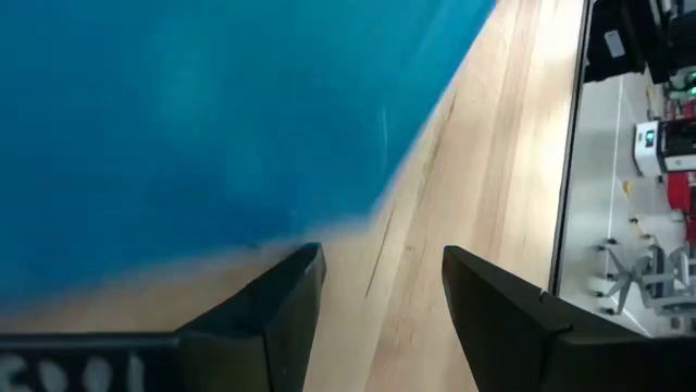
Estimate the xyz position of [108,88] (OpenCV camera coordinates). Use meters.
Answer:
(-0.064, -0.029, 0.091)

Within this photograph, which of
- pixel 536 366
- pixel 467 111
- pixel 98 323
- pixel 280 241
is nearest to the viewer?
pixel 536 366

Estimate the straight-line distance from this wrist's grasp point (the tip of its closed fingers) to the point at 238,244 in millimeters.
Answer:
47

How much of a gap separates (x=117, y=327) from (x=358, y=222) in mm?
84

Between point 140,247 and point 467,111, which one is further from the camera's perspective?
point 467,111

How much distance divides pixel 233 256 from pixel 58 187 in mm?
48

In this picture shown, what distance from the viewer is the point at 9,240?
7.8cm

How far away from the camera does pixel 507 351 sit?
7.0cm

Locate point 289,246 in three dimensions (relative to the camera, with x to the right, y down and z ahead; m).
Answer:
(-0.021, 0.016, 0.123)

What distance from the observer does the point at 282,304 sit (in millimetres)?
68

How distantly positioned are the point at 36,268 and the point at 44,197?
0.017 metres

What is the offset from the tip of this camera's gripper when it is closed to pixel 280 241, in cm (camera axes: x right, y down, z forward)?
(-3.5, -0.5, 1.2)

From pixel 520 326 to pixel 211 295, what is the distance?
0.275 feet

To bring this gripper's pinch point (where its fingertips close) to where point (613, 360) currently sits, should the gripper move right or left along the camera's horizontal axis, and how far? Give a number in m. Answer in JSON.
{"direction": "right", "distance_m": 0.024}

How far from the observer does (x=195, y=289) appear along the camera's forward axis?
103 mm

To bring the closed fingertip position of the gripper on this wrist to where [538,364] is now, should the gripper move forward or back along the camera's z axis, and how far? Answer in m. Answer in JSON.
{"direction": "back", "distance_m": 0.049}

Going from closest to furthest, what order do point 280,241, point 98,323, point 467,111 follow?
point 98,323
point 280,241
point 467,111

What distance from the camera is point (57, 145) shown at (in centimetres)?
8.4

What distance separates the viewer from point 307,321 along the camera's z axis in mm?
87

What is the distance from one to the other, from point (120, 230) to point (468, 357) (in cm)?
9.6

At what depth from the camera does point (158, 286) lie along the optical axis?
9.7 cm

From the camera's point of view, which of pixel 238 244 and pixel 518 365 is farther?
pixel 238 244

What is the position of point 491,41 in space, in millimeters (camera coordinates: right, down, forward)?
(84, -95, 210)

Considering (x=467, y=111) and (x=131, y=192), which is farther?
(x=467, y=111)

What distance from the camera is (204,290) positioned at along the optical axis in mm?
105

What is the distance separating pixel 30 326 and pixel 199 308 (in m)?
0.037

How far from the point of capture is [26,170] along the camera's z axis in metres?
0.081
